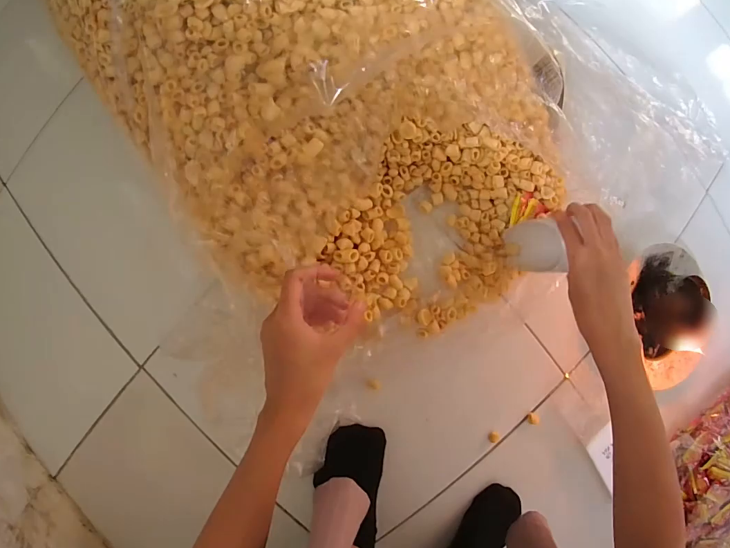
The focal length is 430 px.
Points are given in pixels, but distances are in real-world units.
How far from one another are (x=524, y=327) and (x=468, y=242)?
121 mm

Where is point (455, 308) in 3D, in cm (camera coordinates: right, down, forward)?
(10.1, 3.7, 46.7)

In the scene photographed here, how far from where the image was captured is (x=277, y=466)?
312 millimetres

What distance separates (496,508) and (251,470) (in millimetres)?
358

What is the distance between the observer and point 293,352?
0.325 meters

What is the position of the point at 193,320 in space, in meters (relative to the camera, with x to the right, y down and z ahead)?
(-0.172, 0.044, 0.400)

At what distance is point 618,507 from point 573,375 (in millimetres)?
236

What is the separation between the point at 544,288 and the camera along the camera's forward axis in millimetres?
457

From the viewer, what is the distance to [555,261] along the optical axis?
0.436m

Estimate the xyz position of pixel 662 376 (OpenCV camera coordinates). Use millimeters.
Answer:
(423, 126, 476)

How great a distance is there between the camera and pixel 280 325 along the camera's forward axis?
0.326 meters

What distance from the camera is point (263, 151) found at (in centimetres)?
38.3

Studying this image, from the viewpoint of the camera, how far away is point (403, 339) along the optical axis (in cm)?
46.9

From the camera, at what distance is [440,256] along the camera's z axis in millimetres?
499

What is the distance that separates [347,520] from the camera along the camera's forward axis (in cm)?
26.2

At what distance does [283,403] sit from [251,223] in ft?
0.593

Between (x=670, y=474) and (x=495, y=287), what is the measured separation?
284 millimetres
